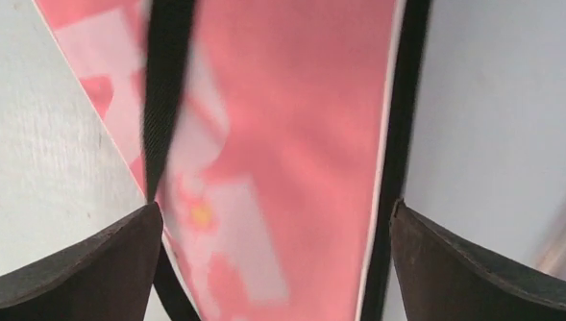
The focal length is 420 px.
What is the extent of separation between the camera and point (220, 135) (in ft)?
0.851

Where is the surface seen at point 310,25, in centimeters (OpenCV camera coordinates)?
(1.5, -7.2, 22.1)

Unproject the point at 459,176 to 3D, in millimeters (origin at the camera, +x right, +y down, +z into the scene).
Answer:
(109, 10, 256)

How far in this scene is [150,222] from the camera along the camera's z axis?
0.134m

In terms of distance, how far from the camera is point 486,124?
238 millimetres

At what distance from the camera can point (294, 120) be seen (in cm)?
24.8

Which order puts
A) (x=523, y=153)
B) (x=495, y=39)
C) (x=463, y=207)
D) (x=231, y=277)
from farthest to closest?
(x=231, y=277)
(x=463, y=207)
(x=523, y=153)
(x=495, y=39)

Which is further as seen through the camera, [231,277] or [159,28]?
[231,277]

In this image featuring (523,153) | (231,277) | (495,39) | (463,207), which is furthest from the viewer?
(231,277)

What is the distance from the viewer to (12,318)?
6.5cm

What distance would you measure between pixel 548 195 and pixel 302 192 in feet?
0.500

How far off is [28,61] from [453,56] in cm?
24.7

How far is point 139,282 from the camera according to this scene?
4.90 inches

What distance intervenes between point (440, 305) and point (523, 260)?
0.219 metres

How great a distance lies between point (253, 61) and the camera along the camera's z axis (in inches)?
9.23

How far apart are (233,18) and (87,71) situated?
96 millimetres

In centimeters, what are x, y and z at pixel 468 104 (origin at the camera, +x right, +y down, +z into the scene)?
(10.4, -3.2, 23.3)

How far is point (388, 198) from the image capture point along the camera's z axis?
0.269 meters

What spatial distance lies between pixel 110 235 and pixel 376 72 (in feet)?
0.556

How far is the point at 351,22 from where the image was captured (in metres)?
0.218

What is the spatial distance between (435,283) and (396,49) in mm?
148

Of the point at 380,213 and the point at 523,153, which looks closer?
the point at 523,153
